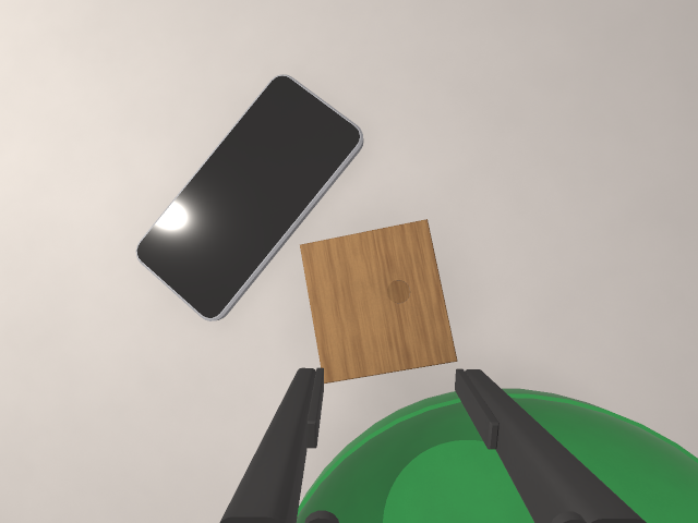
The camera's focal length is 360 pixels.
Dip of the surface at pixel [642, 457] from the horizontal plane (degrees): 66 degrees
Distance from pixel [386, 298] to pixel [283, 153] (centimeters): 11.9 cm
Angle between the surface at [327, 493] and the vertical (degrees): 29 degrees
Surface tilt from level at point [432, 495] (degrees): 0 degrees
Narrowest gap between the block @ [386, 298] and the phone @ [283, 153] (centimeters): 2.2 cm
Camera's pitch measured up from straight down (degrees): 7 degrees
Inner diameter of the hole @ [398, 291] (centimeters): 1.0 cm
